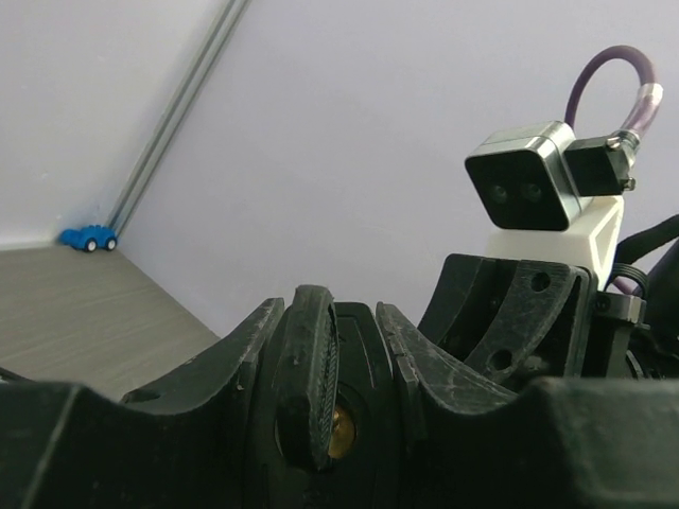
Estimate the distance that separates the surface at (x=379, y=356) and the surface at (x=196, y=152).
Roughly 86.4 centimeters

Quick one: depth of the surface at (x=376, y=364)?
Roughly 9.5 centimeters

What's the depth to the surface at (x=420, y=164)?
Roughly 76.6 centimeters

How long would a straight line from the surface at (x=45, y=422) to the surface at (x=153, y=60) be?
Roughly 85.6 centimeters

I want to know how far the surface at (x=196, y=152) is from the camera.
Roughly 88.4 centimeters

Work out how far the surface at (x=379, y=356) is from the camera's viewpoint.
Roughly 9.9 centimeters

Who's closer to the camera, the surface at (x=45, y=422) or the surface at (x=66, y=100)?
The surface at (x=45, y=422)

